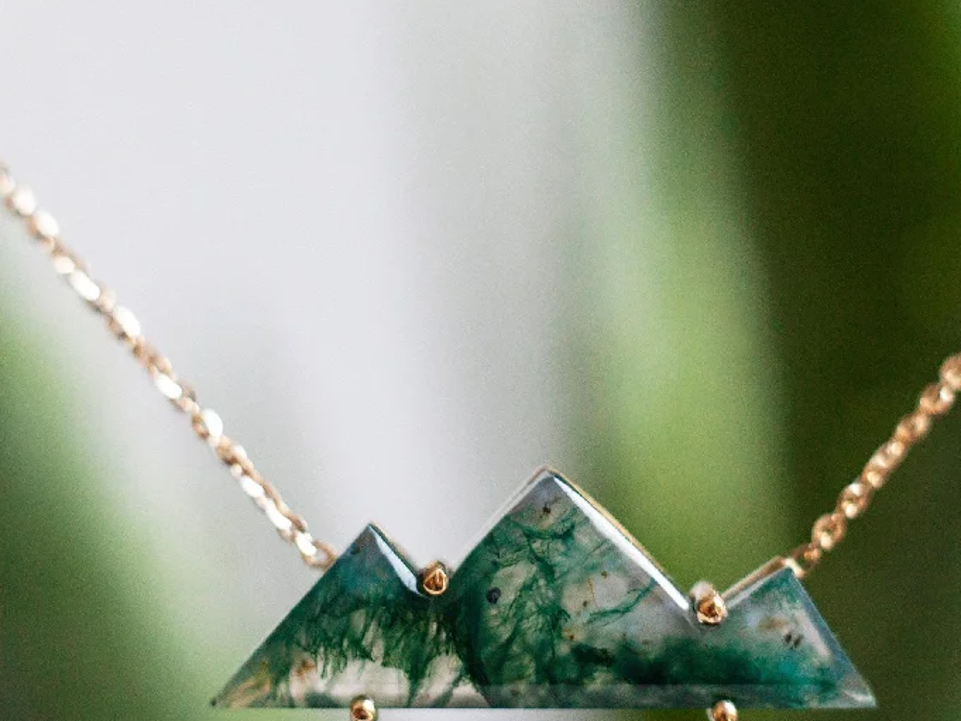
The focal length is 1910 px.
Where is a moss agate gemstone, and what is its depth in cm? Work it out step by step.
Pixel: (544, 628)
Edge pixels: (284, 622), (837, 645)
Apparent size = √((837 − 284)² + (645 − 622)²) = 553 px
True size ≈ 2.1 cm
Depth = focal length × true size ÷ apparent size = 1910 × 2.1 ÷ 553 = 7.3 cm
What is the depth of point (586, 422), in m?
0.079
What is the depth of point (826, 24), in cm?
7.2
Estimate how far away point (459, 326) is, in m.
0.083
